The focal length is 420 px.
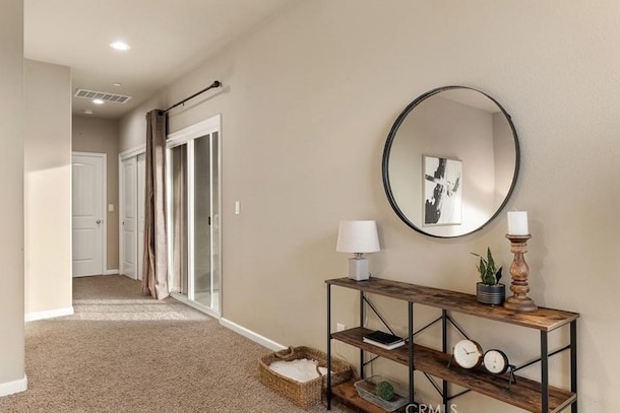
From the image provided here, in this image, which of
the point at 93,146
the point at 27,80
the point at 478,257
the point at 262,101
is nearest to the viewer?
the point at 478,257

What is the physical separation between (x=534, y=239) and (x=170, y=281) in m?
4.48

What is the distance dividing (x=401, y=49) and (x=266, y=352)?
2.43 meters

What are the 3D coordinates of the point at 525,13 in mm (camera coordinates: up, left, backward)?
(849, -949, -1850)

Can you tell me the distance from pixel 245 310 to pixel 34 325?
2.16 metres

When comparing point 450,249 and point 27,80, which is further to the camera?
point 27,80

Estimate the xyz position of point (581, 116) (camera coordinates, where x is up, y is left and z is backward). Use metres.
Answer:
(0.36, -1.08, -1.68)

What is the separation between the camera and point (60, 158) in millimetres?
4479

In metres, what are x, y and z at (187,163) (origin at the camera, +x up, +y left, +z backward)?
(0.49, 1.42, -4.82)

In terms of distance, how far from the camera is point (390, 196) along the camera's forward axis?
2.37 m

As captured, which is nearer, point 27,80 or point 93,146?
point 27,80

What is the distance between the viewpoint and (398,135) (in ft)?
7.68

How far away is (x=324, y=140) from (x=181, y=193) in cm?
266

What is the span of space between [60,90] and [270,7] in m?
2.74

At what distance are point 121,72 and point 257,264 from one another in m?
2.78

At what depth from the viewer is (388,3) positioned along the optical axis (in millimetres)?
2454

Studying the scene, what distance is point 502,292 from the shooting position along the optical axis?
178 cm

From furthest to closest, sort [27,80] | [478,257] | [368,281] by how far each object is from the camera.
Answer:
[27,80] > [368,281] > [478,257]

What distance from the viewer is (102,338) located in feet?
12.0

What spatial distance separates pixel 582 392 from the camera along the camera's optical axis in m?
1.70

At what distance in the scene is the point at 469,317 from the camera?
81.9 inches

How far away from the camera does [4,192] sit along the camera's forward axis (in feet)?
8.48
